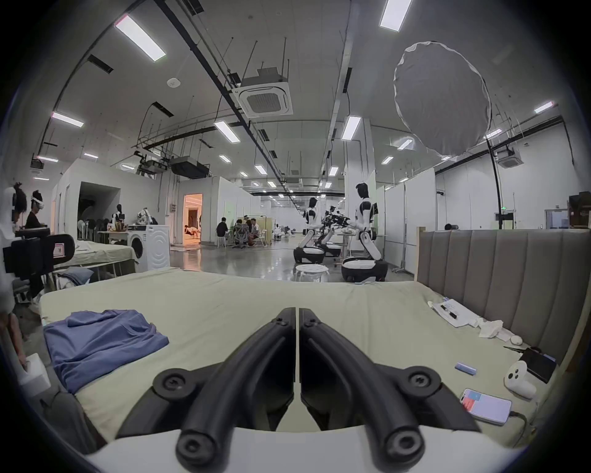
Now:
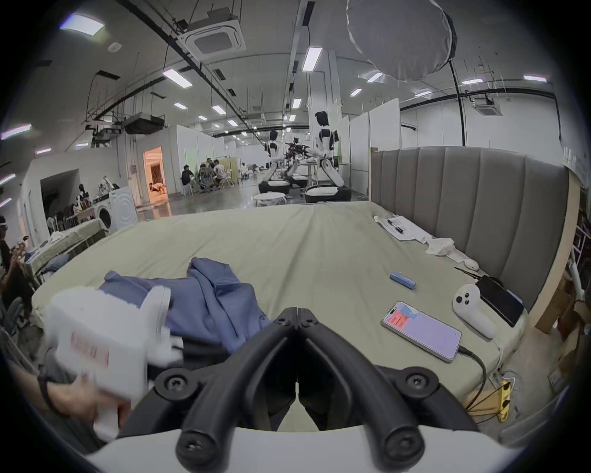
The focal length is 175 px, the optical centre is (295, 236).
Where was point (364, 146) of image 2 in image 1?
[399, 218]
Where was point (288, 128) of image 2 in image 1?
[323, 195]
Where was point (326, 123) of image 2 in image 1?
[366, 195]
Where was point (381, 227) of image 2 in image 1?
[436, 313]
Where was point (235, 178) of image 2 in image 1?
[268, 239]
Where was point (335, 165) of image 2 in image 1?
[373, 238]
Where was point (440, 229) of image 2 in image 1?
[488, 309]
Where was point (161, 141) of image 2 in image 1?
[203, 188]
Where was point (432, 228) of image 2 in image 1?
[482, 310]
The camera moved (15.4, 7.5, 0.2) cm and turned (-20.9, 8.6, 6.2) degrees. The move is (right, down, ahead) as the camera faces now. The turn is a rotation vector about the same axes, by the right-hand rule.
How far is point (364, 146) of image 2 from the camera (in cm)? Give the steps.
Match in image 1: (399, 218)
Lens distortion: too large to triangulate
Depth ~ 314.5 cm
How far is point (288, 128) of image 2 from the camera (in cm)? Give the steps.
Match in image 1: (323, 195)
Lens distortion: too large to triangulate
Depth ~ 677.6 cm
